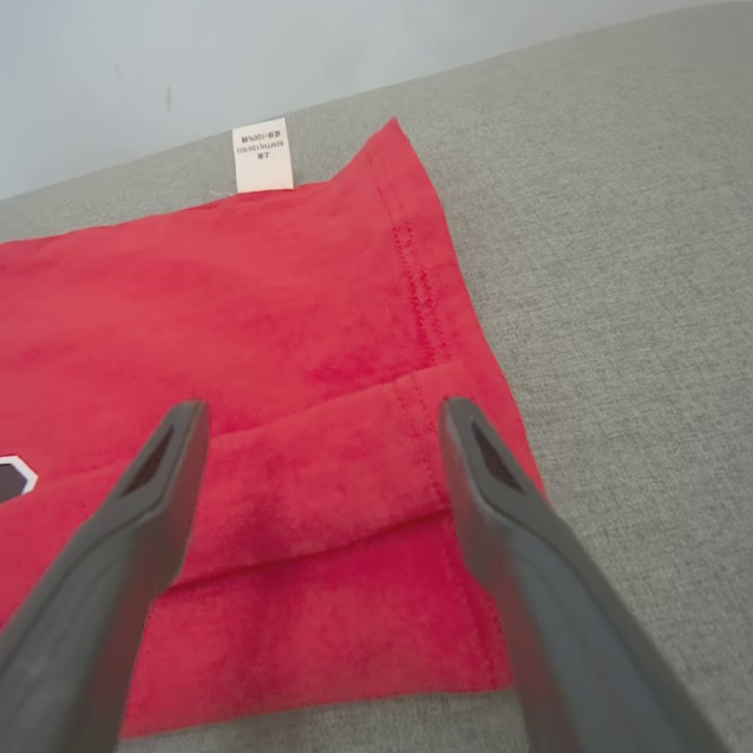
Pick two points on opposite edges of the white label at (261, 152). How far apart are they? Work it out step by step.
Physical size ≈ 3.1 cm
Edges: (259, 122), (265, 189)
Size in the image = √((265 - 259)² + (189 - 122)²) = 67 px
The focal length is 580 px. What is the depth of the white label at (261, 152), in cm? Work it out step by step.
Distance = focal length · physical size / size in the image = 580 · 3.1 / 67 = 26.8 cm
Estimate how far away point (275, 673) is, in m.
0.12
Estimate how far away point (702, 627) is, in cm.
11.5
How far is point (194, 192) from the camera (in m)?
0.30
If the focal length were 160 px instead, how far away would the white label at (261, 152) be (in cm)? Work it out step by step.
Distance = focal length · physical size / size in the image = 160 · 3.1 / 67 = 7.4 cm
